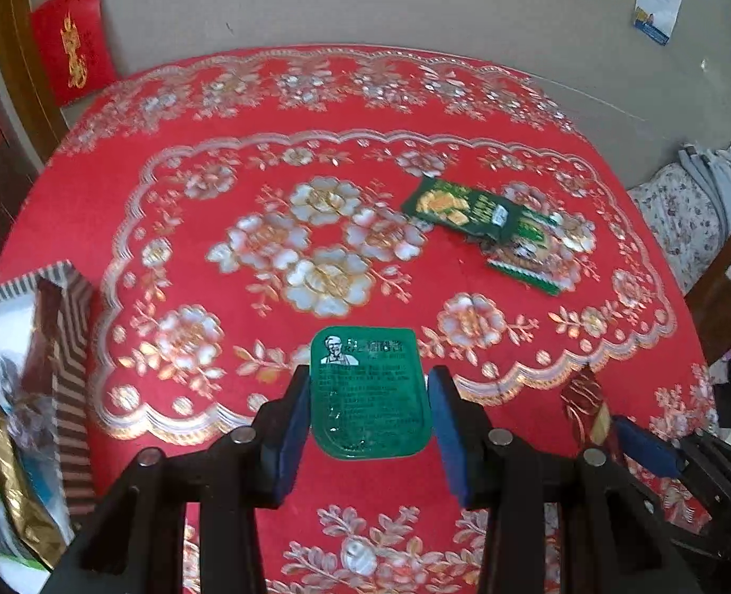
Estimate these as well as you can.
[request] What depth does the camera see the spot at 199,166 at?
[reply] 26.6 centimetres
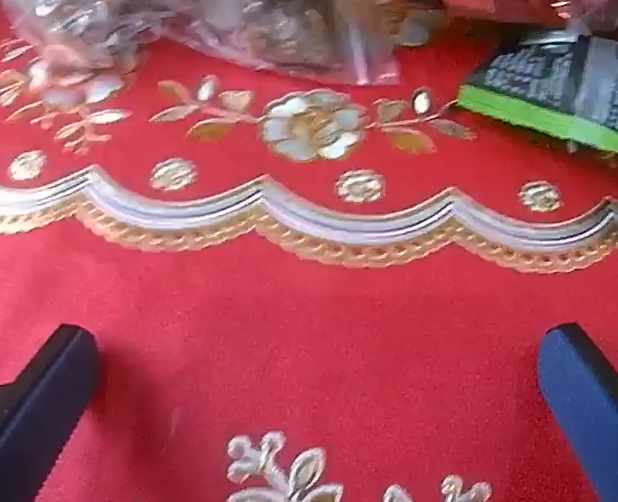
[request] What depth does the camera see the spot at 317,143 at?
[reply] 14.7 centimetres
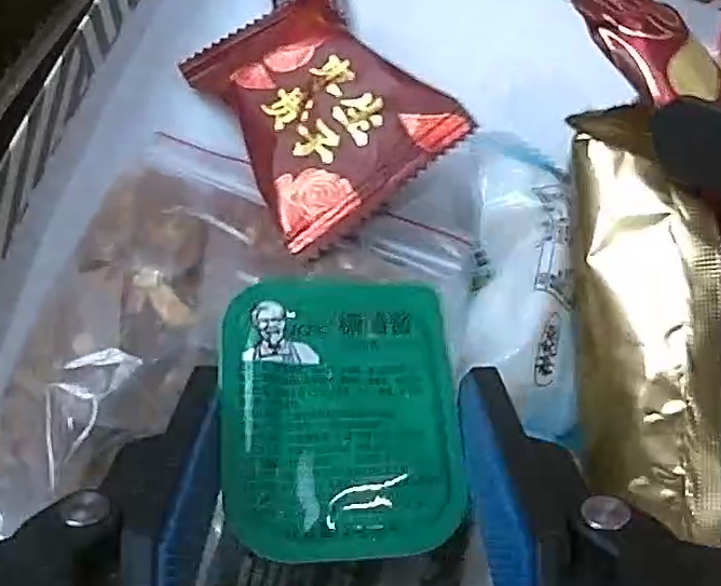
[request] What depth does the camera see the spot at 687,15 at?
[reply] 22.3 centimetres
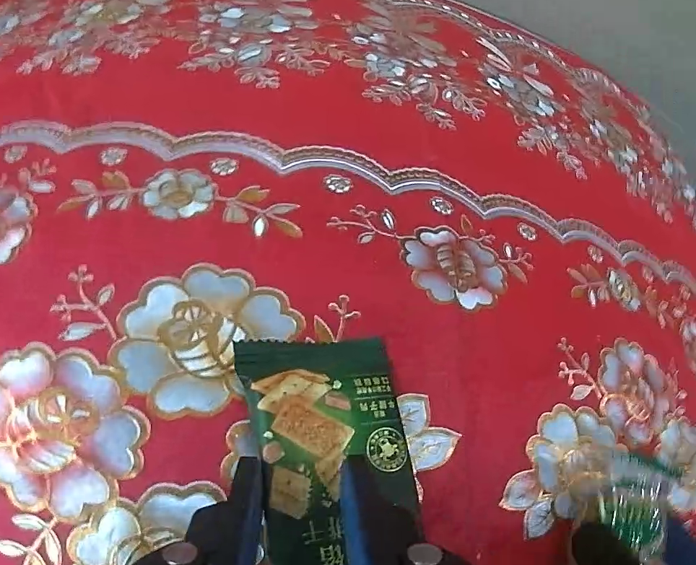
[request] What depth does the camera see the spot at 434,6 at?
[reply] 36.6 centimetres
